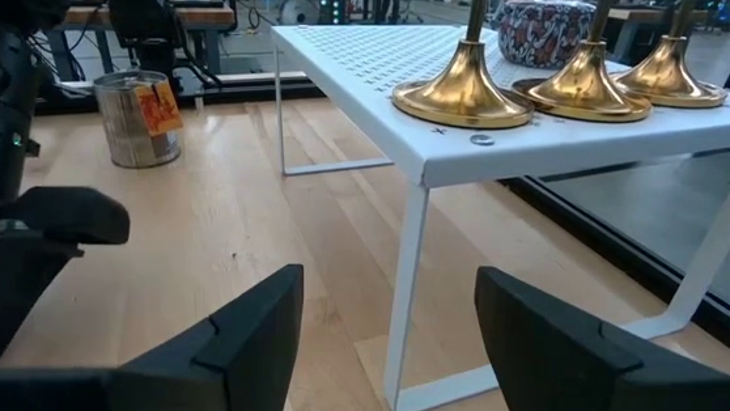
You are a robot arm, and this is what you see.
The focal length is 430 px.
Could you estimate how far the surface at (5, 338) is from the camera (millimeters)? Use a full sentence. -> Along the camera's viewing axis, the surface at (5, 338) is 241 mm out.
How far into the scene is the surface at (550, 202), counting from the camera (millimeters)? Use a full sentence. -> Relative to the camera, the surface at (550, 202) sits at a depth of 419 mm.
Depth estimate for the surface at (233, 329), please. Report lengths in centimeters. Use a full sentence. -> The range from the camera to the surface at (233, 329) is 6.9 cm.
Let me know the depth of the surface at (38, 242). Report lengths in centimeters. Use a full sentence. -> Relative to the camera, the surface at (38, 242) sits at a depth of 23.5 cm.
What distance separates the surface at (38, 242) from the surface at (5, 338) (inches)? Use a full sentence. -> As the crow flies, the surface at (38, 242) to the surface at (5, 338) is 2.5 in.
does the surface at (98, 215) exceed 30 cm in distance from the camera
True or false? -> False.
